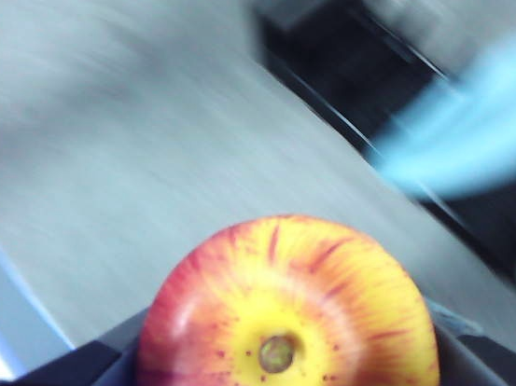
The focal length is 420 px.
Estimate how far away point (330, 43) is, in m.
0.40
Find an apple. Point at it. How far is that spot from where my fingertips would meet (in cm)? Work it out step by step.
Where the fingertips would meet: pixel (293, 302), depth ≈ 13.4 cm
Apple: pixel (289, 313), depth ≈ 8.3 cm
Ahead = object depth − fingertip depth = 8.3 − 13.4 = -5.1 cm
Right of the fingertips ≈ -0.1 cm
Down from the fingertips ≈ -0.8 cm
Total distance = √(ahead² + right² + down²) = √((-5.1)² + (-0.1)² + (-0.8)²) = 5.2 cm
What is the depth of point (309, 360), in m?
0.08
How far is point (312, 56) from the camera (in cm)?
39.9
